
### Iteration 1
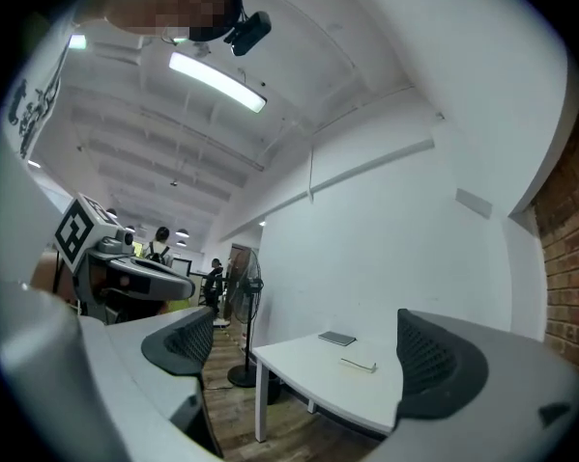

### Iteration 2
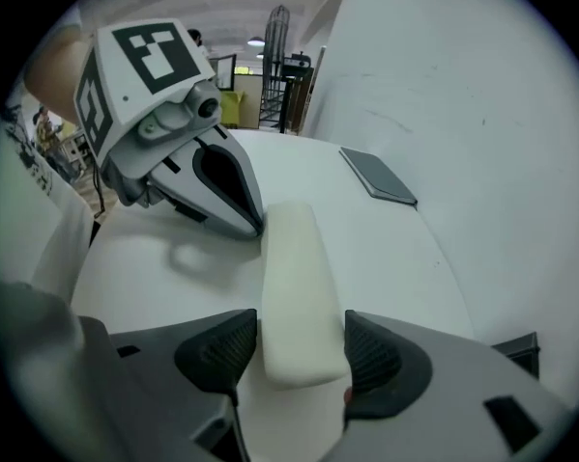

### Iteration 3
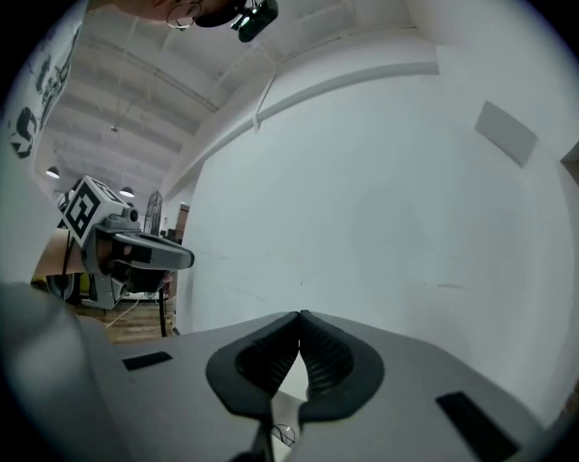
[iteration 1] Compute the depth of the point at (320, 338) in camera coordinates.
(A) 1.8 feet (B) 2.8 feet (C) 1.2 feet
(B)
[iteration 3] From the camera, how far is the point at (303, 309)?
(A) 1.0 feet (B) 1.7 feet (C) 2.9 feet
(B)
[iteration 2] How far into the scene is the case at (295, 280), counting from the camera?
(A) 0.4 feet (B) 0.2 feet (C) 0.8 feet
(A)
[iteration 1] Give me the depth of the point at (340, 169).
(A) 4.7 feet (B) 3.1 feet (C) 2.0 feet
(A)
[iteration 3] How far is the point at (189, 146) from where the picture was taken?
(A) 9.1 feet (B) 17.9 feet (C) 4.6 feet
(A)
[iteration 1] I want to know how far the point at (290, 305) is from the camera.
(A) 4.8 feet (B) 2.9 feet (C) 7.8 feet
(A)
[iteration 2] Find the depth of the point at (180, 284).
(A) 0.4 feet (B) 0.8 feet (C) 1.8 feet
(A)
